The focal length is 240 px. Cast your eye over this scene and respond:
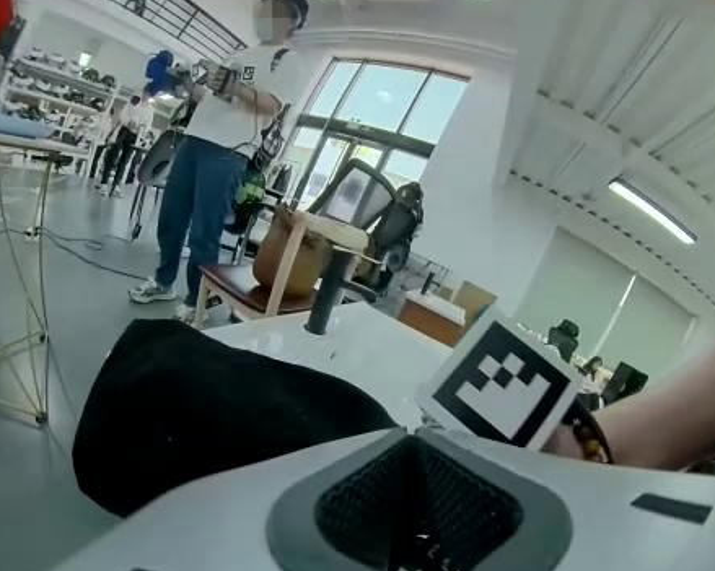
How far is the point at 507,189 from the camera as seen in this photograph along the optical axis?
3.421 meters

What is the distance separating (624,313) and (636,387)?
129.5cm

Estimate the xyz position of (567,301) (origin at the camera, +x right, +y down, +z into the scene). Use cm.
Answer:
(344.1, 19.9, 314.1)

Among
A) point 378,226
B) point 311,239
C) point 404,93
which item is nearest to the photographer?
point 311,239

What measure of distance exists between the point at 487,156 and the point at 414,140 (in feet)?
4.552

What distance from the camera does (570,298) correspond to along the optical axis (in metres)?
3.115

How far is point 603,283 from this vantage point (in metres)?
2.849

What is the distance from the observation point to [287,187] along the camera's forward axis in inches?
203.50

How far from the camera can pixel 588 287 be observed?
9.751 feet

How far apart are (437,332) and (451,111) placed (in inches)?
174.73

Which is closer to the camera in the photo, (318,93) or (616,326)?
(616,326)

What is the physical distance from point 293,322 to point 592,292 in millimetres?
4667

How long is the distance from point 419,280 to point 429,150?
242.2 centimetres

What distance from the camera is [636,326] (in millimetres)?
2479

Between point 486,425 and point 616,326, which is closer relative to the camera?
point 486,425

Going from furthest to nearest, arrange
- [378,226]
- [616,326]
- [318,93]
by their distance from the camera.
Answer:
[318,93], [616,326], [378,226]

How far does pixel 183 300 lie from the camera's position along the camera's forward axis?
4.375 ft

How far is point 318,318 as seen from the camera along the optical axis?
494mm

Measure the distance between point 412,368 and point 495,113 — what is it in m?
4.750

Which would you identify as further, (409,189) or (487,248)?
(487,248)

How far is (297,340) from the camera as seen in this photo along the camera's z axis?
449mm

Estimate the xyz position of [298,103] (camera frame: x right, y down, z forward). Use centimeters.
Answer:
(-146.3, -411.2, 505.9)

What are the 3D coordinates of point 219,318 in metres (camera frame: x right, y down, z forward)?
(-0.755, 0.162, 1.292)
